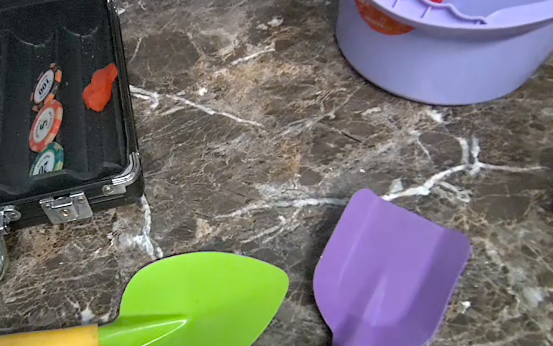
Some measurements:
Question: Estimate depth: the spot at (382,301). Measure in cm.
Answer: 24.6 cm.

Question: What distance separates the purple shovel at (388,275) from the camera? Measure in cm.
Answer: 25.3 cm.

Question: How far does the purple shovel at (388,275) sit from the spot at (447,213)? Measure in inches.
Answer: 2.7 in.

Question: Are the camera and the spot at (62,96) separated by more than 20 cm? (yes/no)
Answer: Yes.

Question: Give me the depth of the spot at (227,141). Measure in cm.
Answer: 31.3 cm.

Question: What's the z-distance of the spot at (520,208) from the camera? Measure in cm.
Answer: 29.9 cm.

